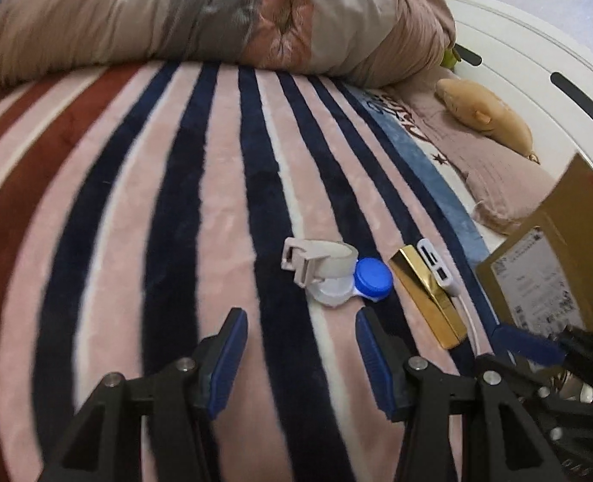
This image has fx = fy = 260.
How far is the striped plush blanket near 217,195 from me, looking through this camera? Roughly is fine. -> 0.19 m
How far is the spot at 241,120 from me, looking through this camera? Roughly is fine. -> 0.27 m
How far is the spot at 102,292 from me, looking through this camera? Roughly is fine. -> 0.12 m
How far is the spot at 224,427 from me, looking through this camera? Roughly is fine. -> 0.10 m
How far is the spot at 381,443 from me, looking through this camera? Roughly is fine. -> 0.11 m
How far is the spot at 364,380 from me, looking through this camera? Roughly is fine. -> 0.14 m
